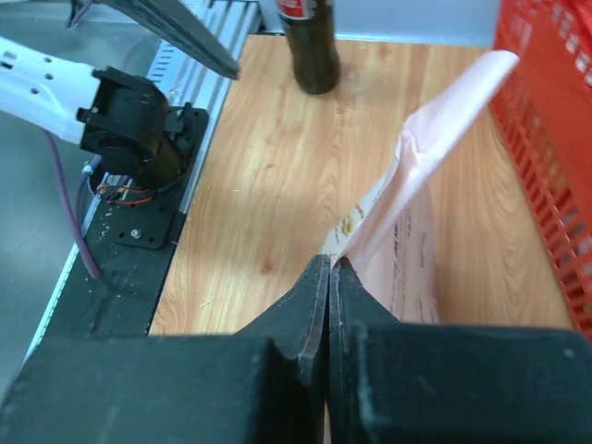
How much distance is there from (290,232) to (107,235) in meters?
0.225

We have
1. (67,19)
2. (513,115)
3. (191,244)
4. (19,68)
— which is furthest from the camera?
(67,19)

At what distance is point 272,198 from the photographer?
1.602 ft

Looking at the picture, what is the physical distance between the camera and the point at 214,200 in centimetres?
50.1

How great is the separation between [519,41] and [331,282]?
0.357 metres

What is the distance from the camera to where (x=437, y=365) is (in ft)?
0.105

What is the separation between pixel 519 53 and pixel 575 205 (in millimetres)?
152

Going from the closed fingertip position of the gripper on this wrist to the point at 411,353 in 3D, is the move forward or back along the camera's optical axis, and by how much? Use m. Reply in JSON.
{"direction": "back", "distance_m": 0.117}

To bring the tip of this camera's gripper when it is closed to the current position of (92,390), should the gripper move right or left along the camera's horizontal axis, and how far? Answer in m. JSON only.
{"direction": "left", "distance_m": 0.023}

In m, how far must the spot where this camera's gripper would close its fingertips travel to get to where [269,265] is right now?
0.310

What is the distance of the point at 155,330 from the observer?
451 mm

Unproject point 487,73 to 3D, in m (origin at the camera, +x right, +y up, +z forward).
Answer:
(0.078, 0.060, 0.154)

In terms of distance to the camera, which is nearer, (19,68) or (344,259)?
(344,259)

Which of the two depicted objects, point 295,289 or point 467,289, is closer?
point 295,289

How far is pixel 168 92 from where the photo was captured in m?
0.574

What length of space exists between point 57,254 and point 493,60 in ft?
1.705

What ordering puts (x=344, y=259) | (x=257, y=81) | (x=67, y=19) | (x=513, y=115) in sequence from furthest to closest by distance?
(x=67, y=19) → (x=257, y=81) → (x=513, y=115) → (x=344, y=259)

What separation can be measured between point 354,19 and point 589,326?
0.494 meters

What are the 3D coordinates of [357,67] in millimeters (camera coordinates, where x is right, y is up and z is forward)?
(86, 214, 542)

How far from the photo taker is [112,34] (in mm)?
647

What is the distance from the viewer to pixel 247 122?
0.538 metres

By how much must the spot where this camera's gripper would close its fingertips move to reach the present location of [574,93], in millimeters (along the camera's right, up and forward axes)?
(202, 113, 128)

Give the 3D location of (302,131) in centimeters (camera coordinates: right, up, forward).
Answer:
(1.0, 11.7, 51.7)

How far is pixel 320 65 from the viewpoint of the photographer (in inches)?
19.30

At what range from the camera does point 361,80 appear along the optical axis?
53.3 cm

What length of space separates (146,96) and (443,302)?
369mm
